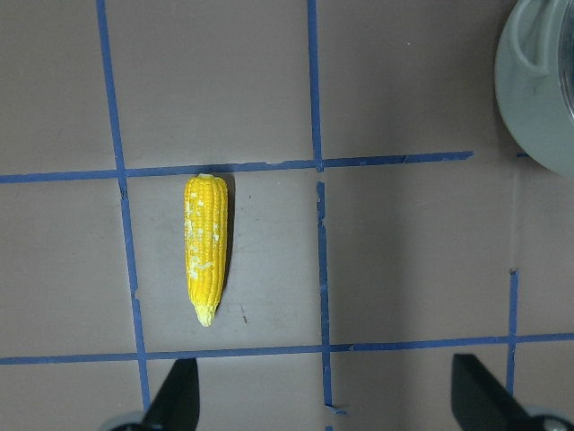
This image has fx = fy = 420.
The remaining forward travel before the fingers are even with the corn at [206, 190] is 306 millimeters.
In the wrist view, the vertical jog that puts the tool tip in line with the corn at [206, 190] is 52 millimeters up.
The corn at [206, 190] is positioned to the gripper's left.
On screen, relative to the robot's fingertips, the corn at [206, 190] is higher.
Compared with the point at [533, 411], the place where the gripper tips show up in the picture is higher.
